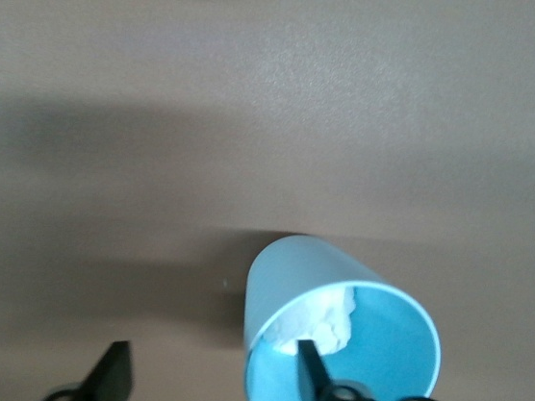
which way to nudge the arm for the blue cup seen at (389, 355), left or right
right

